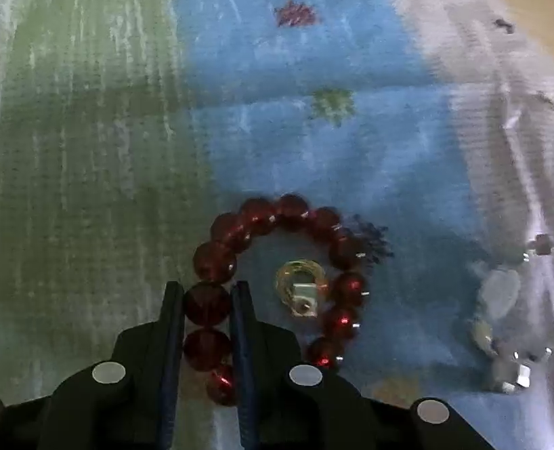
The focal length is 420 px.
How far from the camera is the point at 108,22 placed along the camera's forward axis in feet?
0.534

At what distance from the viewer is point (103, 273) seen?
5.12 inches

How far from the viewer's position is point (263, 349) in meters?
0.089

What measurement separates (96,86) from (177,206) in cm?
6.3

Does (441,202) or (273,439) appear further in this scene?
(441,202)

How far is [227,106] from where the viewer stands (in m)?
0.159

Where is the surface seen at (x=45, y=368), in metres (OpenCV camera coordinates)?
(-0.072, 0.048, 0.113)

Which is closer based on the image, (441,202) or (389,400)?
(389,400)

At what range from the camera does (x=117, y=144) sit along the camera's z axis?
14.6 cm

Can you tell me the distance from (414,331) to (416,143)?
7.7cm

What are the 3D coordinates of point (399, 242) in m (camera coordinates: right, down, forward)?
(0.047, 0.007, 0.155)

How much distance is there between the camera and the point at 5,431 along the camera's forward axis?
0.057 meters

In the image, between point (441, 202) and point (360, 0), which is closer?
point (441, 202)

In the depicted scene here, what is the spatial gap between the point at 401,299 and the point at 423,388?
3.5 cm

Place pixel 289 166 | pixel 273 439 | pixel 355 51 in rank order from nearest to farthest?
pixel 273 439 < pixel 289 166 < pixel 355 51

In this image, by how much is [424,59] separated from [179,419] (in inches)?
7.41

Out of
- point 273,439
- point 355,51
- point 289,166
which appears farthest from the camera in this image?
point 355,51

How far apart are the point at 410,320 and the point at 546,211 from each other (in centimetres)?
9.5

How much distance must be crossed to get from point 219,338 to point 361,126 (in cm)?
10.2

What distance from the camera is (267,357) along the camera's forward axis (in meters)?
0.087

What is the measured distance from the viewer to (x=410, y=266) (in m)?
0.153

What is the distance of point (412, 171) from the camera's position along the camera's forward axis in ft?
0.540

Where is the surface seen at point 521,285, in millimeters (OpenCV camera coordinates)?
(107, 27, 158)
